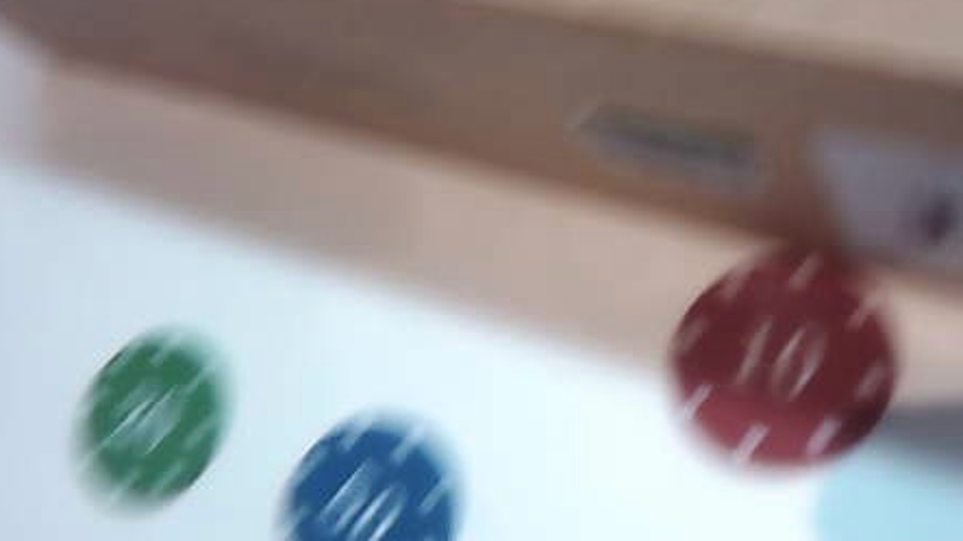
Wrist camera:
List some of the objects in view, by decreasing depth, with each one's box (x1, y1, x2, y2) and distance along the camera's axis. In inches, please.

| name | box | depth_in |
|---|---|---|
| green poker chip | [78, 330, 228, 504] | 8.4 |
| red poker chip | [672, 250, 896, 465] | 6.6 |

